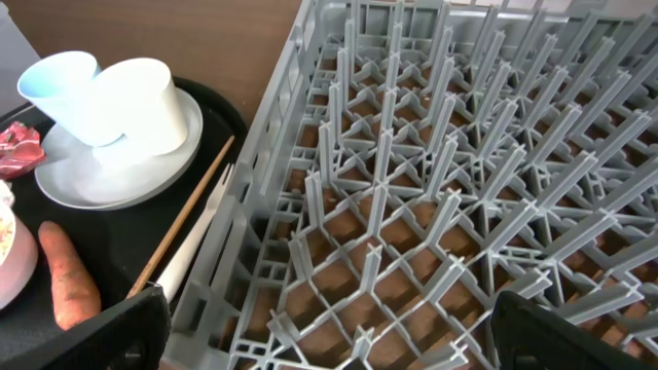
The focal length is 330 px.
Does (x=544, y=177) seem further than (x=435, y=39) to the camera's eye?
No

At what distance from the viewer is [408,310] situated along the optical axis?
27.4 cm

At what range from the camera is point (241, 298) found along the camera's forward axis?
28.4 cm

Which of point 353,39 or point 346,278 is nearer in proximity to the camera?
point 346,278

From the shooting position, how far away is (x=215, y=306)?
230 millimetres

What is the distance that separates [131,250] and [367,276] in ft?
0.758

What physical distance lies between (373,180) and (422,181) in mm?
55

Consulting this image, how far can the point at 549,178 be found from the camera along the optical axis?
0.340m

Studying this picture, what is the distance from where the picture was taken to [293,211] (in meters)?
0.332

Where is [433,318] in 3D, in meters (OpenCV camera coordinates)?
(0.088, 0.110, 0.275)

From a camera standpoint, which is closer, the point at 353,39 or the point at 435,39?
the point at 353,39

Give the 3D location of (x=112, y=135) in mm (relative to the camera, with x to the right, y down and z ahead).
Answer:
(-250, -58, 388)

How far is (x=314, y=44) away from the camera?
1.383ft

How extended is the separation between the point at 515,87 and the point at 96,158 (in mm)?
521

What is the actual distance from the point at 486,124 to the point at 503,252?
0.503 ft

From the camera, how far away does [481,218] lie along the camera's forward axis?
1.035 ft

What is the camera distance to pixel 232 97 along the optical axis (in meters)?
0.447

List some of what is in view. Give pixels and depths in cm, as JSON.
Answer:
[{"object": "chopstick", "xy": [187, 209], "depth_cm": 34.1}]
